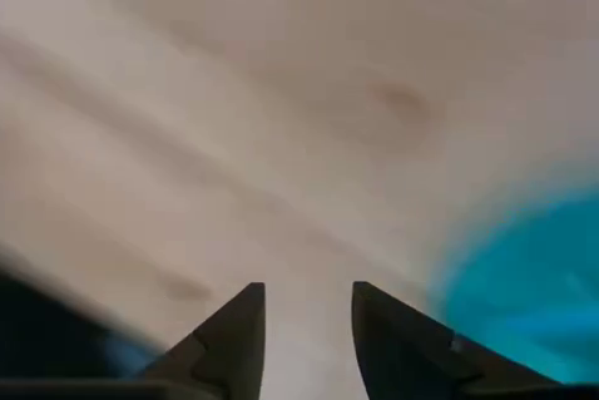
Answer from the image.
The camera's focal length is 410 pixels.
the translucent blue plate located at column 567, row 276 side relative to gripper (left/right)	Right
gripper approach distance the translucent blue plate located at column 567, row 276	71 mm
